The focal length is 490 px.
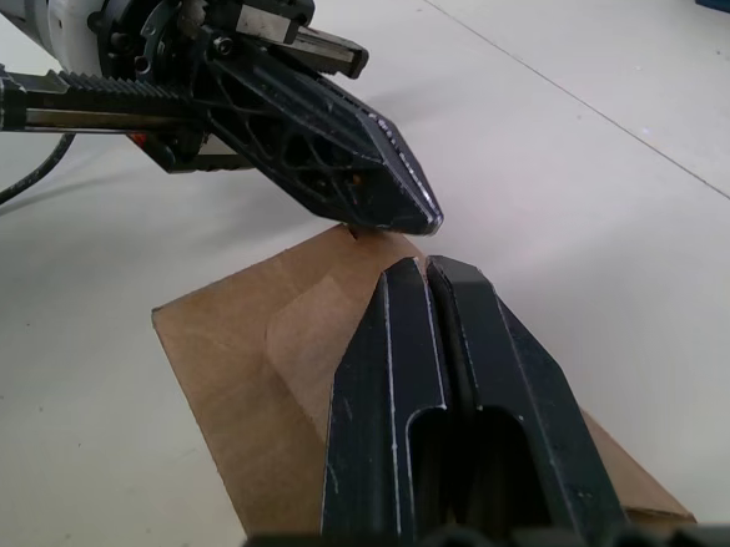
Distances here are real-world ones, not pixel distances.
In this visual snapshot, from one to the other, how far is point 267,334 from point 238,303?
1.3 cm

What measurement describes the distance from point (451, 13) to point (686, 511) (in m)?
0.351

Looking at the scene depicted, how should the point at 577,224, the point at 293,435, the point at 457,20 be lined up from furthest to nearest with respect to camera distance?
the point at 457,20, the point at 577,224, the point at 293,435

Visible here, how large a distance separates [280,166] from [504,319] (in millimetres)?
74

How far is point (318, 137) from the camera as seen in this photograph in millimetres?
114

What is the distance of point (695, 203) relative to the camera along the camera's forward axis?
22.0cm

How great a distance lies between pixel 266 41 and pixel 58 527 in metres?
0.156

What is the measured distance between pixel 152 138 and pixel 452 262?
96 mm

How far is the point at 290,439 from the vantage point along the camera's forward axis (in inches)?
3.63

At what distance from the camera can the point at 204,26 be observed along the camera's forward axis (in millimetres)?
126

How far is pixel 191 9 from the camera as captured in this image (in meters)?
0.128

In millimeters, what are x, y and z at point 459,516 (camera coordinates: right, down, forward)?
(13, 33, 66)

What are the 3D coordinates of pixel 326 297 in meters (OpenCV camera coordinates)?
(-0.009, 0.006, 0.116)

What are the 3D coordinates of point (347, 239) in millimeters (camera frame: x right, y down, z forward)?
(-5, -9, 133)

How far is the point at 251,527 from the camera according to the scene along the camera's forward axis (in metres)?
0.083

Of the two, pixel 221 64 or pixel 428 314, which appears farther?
pixel 221 64

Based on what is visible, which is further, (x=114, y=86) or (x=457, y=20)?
(x=457, y=20)

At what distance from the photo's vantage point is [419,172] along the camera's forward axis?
0.119 meters

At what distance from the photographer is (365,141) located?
112 millimetres

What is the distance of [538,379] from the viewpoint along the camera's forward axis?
2.53 inches

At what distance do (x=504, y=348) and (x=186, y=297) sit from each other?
0.083 metres

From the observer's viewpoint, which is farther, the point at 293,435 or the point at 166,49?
the point at 166,49

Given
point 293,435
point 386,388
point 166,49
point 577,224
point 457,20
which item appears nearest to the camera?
point 386,388
